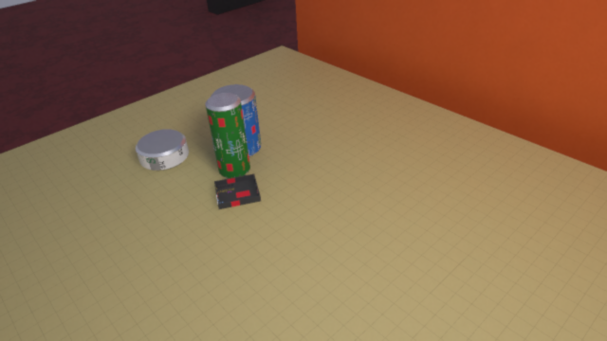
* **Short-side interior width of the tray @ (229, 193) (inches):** 2
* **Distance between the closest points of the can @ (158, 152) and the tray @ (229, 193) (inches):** 4
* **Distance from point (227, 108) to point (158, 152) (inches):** 7
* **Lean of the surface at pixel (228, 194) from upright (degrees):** 90
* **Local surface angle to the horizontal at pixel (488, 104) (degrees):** 90
